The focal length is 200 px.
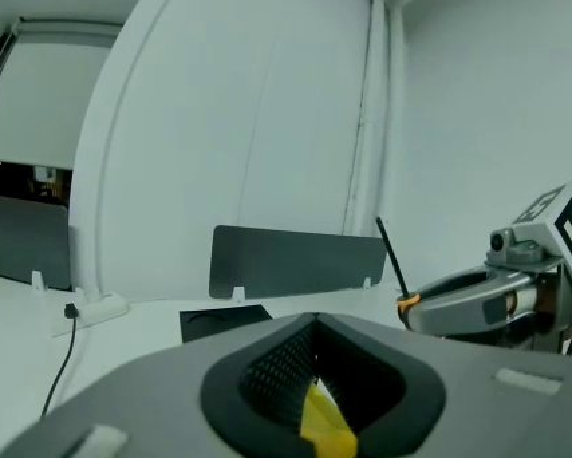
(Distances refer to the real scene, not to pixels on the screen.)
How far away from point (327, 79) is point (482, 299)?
1023 mm

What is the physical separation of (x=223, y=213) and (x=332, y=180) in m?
0.494

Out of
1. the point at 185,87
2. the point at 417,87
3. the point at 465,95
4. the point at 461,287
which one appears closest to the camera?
the point at 461,287

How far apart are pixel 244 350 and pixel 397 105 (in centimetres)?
132.0

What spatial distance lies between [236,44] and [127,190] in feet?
2.155

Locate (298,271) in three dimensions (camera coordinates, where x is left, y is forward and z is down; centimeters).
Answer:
(-4.3, 73.7, 15.6)

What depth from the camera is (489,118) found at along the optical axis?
60.3 centimetres

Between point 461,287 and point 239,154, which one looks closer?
point 461,287

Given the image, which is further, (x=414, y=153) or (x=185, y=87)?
(x=414, y=153)

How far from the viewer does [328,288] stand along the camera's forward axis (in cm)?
81.7

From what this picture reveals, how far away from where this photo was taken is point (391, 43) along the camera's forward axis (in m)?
0.904

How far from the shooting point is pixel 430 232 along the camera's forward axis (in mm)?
861

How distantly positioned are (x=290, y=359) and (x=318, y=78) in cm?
102.1

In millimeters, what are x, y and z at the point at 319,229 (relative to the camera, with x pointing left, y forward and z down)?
(-148, 886, 4)

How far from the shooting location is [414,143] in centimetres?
92.4

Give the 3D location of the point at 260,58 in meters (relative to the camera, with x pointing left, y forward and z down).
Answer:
(0.122, 0.651, -0.674)

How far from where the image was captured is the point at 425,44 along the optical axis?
829 mm

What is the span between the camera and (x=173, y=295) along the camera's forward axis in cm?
66.0

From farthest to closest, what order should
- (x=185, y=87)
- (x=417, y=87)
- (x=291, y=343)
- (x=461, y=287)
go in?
(x=417, y=87), (x=185, y=87), (x=461, y=287), (x=291, y=343)

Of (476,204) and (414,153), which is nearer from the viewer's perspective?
(476,204)

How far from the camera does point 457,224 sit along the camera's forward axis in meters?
0.759

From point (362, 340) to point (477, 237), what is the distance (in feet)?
3.399

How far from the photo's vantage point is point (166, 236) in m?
0.632
